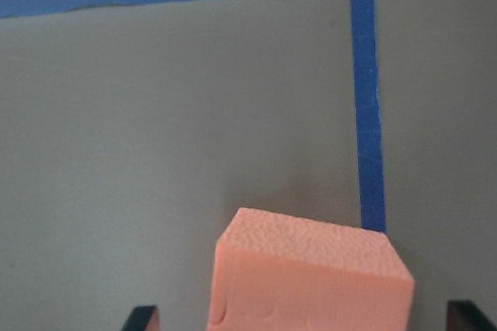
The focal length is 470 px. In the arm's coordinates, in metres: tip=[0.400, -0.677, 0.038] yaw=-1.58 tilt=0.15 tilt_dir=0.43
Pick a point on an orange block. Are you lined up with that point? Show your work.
Orange block: pixel (310, 295)
Where the gripper would land: (299, 314)
Error right in the image ≈ 0.004 m
Error up in the image ≈ 0.015 m
Image right, in the arm's axes = (cos(yaw), sin(yaw)) = (cos(-1.58), sin(-1.58)) = (-0.009, -1.000)
Image up, in the arm's axes = (-sin(yaw), cos(yaw)) = (1.000, -0.009)
Move = error right × image right + error up × image up = 0.004 × (-0.009, -1.000) + 0.015 × (1.000, -0.009) = (0.015, -0.004) m
Goal = tip + move = (0.400, -0.677) + (0.015, -0.004) = (0.415, -0.681) m
Length of the move = √(0.015² + (-0.004)²) = 0.016 m
Lined up (within 0.02 m)? 0.016 < 0.02, so yes
